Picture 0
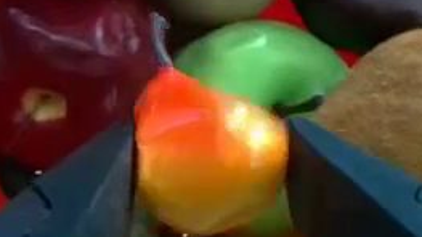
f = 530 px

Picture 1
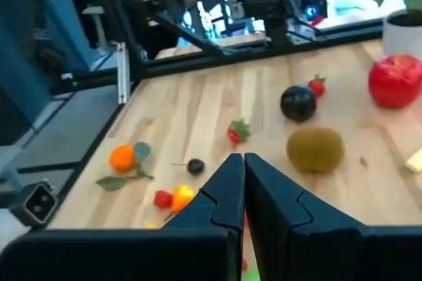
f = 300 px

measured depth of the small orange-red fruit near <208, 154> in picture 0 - 0.10 m
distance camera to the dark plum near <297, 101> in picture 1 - 0.47 m
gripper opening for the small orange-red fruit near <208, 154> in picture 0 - 0.03 m
